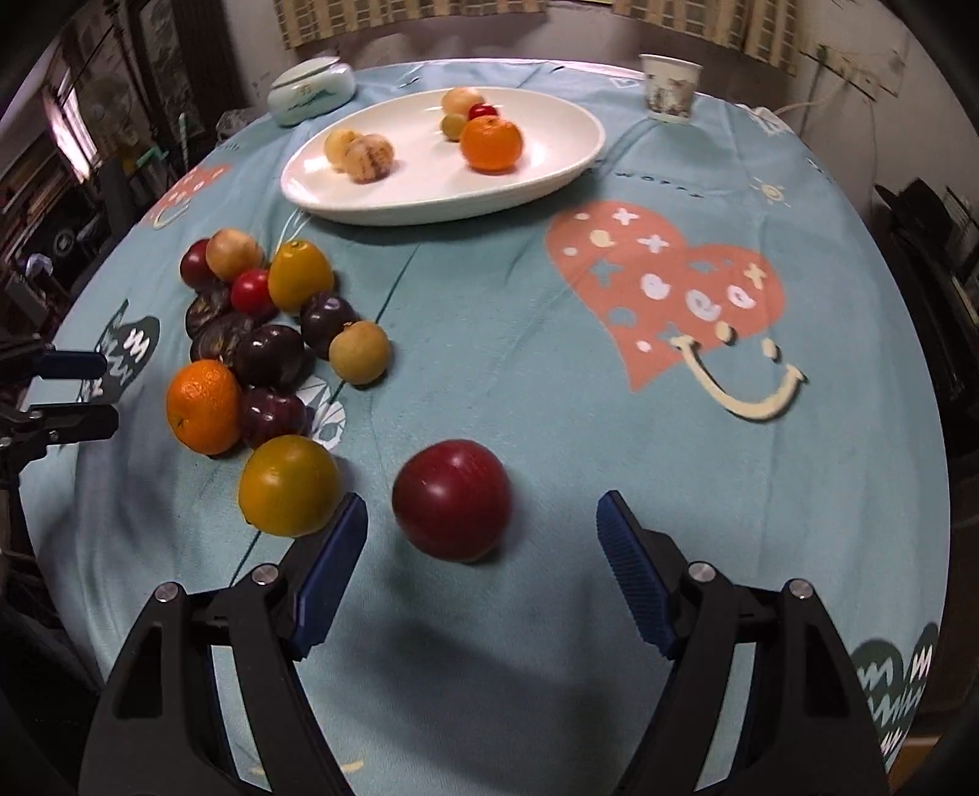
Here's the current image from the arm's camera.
**Question:** Set the gripper width for the red plum: how wide is it in m? Number only.
**Answer:** 0.038

